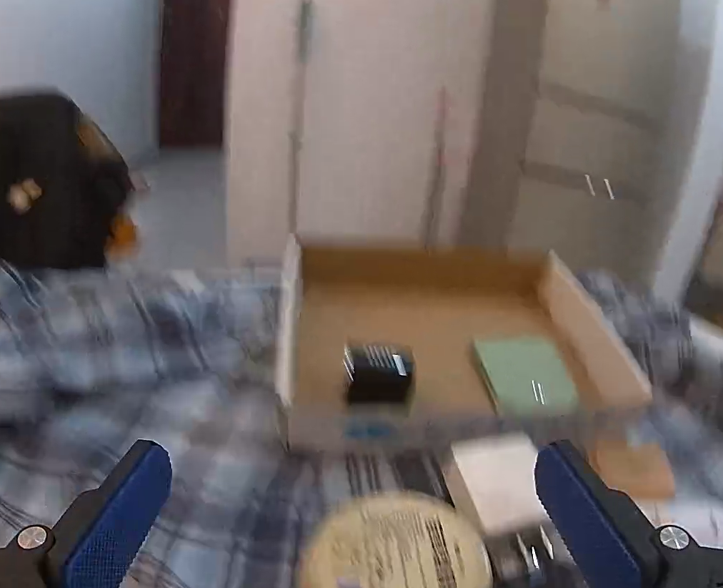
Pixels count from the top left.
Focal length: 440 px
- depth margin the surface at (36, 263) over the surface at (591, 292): 64.7 cm.
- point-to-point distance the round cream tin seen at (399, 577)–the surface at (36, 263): 142.7 cm.
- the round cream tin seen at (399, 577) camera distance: 13.0 cm.
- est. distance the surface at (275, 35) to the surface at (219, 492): 158.3 cm.
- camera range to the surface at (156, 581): 13.6 cm.
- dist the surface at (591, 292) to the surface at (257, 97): 141.0 cm.
